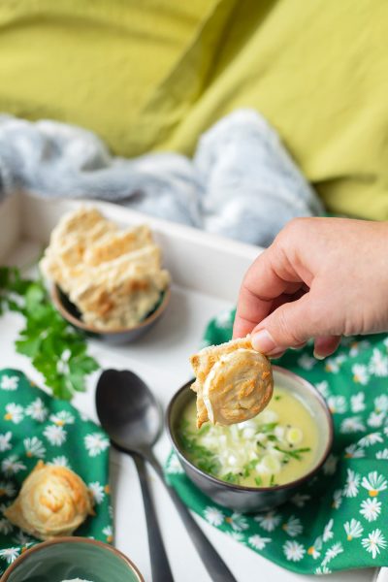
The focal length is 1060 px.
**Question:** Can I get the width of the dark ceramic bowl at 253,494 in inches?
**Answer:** Roughly 4 in

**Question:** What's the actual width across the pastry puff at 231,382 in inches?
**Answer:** Roughly 2 in

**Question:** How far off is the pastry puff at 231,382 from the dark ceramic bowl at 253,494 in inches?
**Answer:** Roughly 4 in

